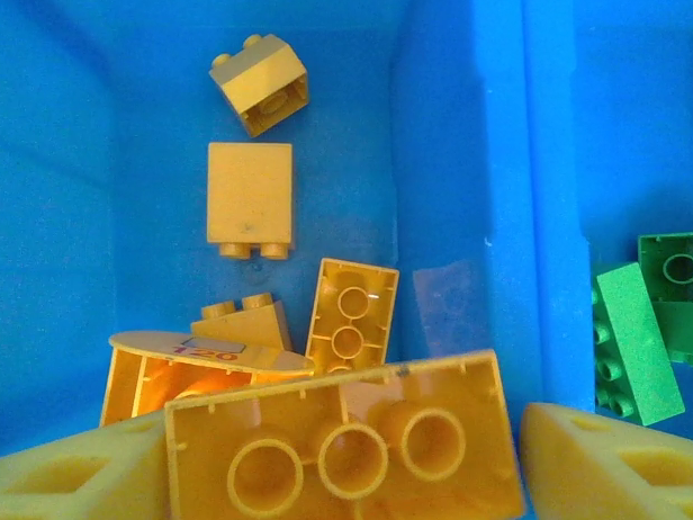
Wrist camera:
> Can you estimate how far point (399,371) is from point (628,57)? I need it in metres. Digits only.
0.217
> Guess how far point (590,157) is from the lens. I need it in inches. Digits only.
8.2
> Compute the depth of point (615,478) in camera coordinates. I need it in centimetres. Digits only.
6.0
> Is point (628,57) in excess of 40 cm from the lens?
Nope.
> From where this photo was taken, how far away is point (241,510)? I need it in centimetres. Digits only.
7.3
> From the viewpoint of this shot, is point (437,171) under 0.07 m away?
Nope.
